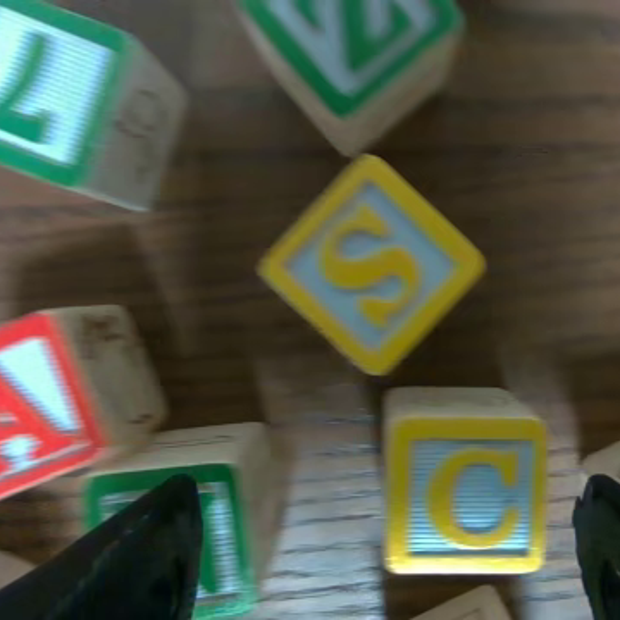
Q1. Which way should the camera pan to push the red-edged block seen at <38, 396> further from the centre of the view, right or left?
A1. Right

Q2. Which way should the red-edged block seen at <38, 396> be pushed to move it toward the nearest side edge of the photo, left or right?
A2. Left

